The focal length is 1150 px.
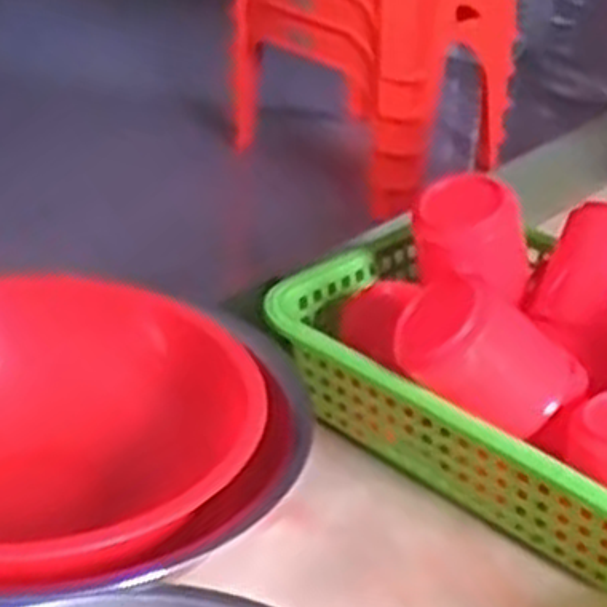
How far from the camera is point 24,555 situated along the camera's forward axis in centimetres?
51.3

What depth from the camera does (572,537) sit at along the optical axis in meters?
0.60

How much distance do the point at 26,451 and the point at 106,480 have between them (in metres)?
0.05

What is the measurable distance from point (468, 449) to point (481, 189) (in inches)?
6.60

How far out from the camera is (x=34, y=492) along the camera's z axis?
0.69 meters

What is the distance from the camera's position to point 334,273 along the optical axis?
0.75m

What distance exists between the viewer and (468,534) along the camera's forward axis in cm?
65.7

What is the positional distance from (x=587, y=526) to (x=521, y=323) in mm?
116

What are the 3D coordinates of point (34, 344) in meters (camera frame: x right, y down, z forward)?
(-0.159, 0.024, 0.677)

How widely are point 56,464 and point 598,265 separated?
0.35m

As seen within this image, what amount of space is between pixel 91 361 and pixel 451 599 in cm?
25.2

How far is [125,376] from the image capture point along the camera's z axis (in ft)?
2.25

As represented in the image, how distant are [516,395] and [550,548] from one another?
85 mm

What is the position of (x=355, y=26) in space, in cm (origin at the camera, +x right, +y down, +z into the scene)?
(9.6, -51.7, 226.7)

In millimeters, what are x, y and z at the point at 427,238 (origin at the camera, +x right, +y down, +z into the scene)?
(75, -38, 717)

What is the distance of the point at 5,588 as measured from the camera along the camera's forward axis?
1.667 feet

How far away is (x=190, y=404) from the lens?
0.70 meters

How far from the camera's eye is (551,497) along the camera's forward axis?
1.957 feet
